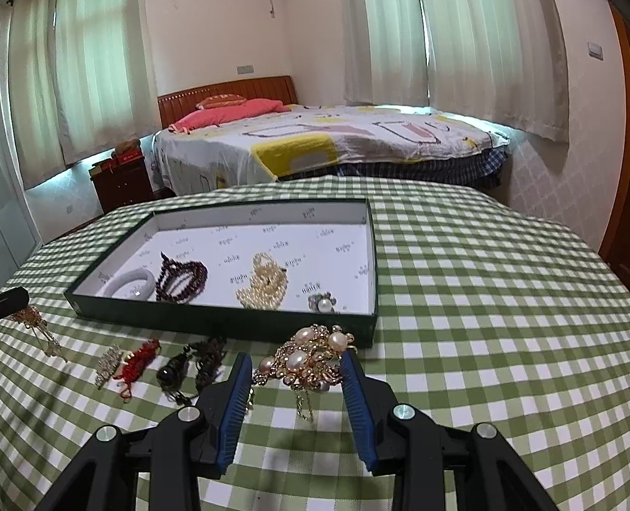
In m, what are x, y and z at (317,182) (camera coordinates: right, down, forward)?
(0.006, -0.148, 0.564)

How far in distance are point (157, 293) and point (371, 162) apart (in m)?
0.665

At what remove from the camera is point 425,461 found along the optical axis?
0.170 ft

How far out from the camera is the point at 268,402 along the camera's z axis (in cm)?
16.1

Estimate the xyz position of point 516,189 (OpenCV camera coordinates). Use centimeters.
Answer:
(113.9, -40.9, 128.9)

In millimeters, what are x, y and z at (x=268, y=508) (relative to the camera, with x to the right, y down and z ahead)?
(-22, 129, 101)

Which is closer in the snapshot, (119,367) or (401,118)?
(119,367)

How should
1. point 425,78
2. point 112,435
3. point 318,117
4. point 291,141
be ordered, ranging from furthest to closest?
point 425,78, point 318,117, point 291,141, point 112,435

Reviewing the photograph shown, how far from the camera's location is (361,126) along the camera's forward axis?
87.5 centimetres

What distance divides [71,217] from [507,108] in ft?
10.528

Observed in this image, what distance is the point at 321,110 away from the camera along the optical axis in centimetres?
173.8

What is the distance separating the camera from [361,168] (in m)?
0.742

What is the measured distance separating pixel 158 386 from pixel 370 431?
17.1 centimetres

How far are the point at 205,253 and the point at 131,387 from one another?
19.0 cm

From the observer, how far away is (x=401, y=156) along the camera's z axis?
0.817 metres

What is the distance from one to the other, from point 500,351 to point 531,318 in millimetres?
65

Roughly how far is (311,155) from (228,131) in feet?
1.853

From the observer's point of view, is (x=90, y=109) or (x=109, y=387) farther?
(x=90, y=109)

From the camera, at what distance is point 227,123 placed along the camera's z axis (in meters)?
1.773

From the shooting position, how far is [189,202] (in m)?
0.506

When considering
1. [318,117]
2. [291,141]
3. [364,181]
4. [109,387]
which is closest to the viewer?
[109,387]

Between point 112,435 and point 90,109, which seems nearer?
point 112,435

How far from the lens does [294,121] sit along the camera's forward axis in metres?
1.055
